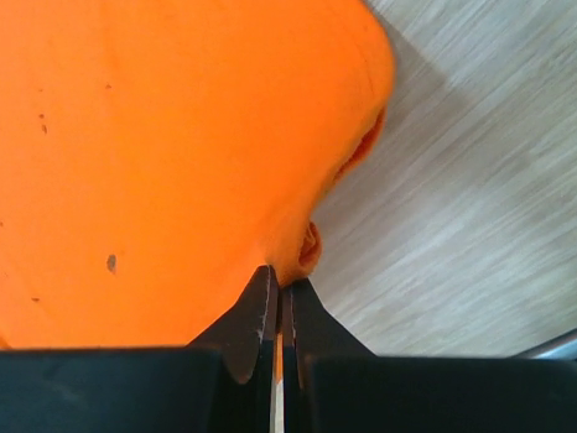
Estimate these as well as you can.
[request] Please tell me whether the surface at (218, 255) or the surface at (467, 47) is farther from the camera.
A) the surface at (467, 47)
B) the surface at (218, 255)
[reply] B)
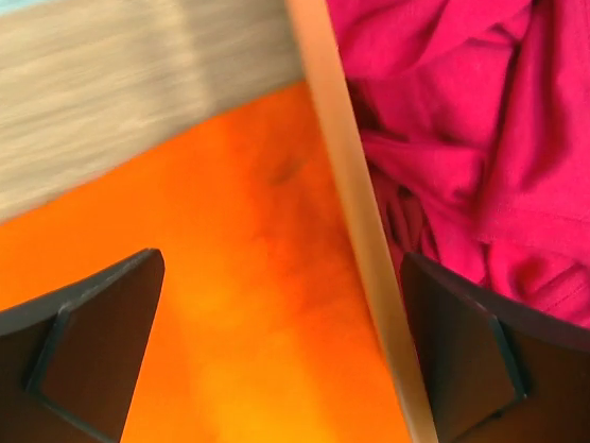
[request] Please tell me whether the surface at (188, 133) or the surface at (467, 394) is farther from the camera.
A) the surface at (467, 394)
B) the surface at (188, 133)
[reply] B)
